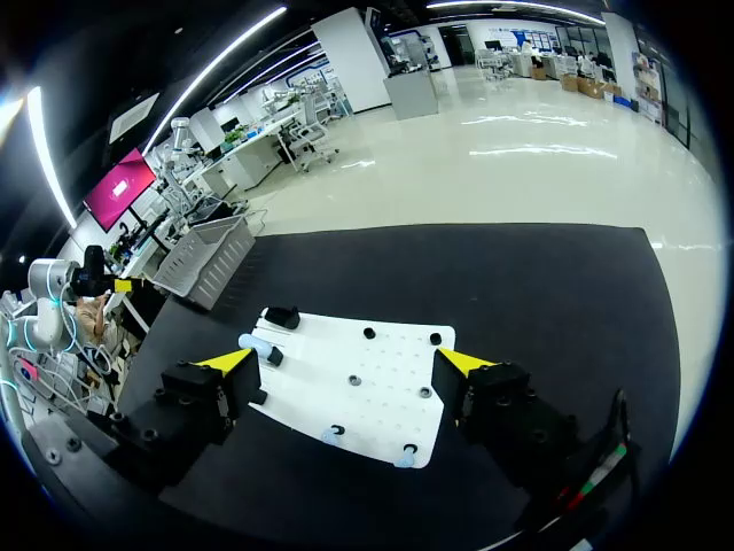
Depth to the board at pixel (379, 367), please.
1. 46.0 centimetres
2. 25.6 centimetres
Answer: 2
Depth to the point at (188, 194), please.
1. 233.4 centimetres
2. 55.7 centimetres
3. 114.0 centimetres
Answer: 1
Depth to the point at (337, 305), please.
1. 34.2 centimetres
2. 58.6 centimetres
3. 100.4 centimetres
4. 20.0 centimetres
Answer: 1
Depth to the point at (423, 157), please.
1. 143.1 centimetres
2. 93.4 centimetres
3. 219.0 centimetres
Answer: 3
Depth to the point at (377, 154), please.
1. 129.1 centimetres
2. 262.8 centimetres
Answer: 2
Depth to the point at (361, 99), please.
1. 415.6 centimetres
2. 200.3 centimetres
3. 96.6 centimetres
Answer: 1
